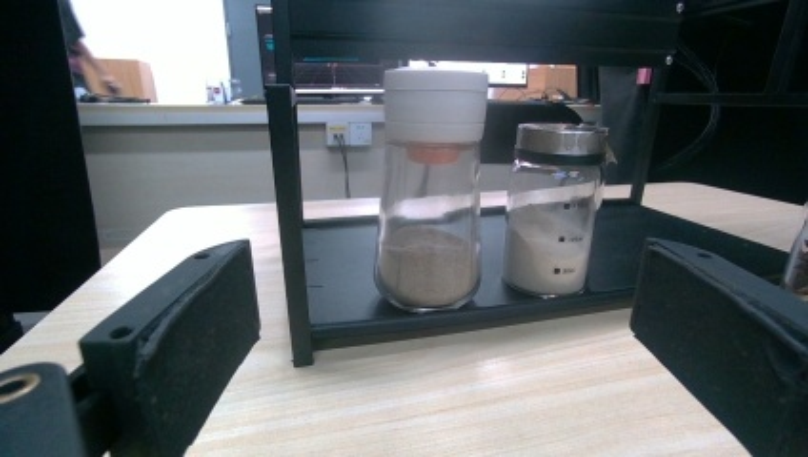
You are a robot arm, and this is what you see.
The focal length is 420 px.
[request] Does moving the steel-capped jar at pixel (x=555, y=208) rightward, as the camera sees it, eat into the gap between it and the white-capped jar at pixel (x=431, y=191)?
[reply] no
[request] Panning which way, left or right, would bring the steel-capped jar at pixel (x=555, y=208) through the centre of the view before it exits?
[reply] right
